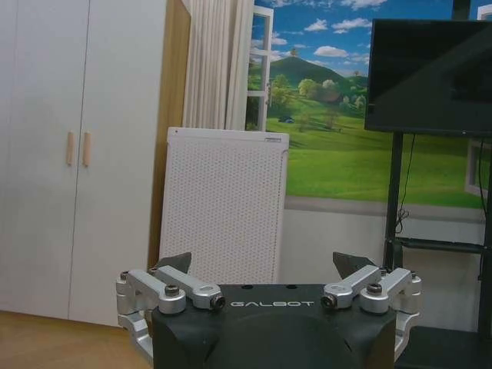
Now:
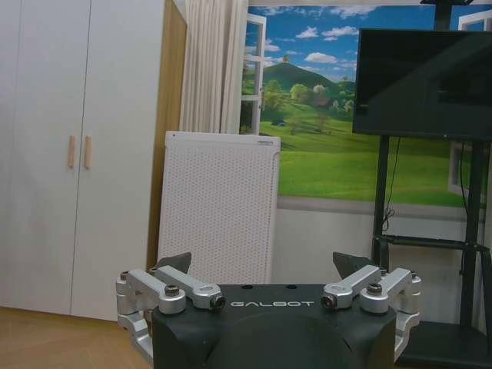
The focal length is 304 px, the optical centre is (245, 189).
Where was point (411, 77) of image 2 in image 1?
[428, 70]
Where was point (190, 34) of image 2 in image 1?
[194, 27]
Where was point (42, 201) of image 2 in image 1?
[40, 200]
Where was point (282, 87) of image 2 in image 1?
[290, 82]
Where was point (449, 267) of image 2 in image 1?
[466, 271]
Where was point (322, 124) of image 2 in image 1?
[331, 121]
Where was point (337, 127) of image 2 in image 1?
[348, 124]
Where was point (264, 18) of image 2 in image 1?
[271, 10]
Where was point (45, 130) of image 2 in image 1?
[43, 126]
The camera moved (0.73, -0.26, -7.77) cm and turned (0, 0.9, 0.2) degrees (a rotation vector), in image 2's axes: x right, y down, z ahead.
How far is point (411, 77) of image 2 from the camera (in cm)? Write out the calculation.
In image 1: (428, 70)
Lens distortion: small
Corrected for the turn = (428, 70) rotated by (0, -0.9, -0.2) degrees = (421, 70)
Parallax in x = 421 - 411 = 10 px
Pixels from centre = 421 - 245 = 176 px
Depth = (focal length × move right - pixels from centre × move ahead) / parallax = (304 × 0.73 - 176 × (-7.77)) / 10 = (221.92 - (-1367.52)) / 10 = 1589.44 / 10 = 158.9 cm
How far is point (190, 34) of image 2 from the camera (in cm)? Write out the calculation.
In image 1: (194, 27)
Lens distortion: small
Corrected for the turn = (194, 27) rotated by (0, -0.9, -0.2) degrees = (189, 27)
Parallax in y = 27 - 34 = -7 px, too small to triangulate
Estimated depth ≈ 185.1 cm
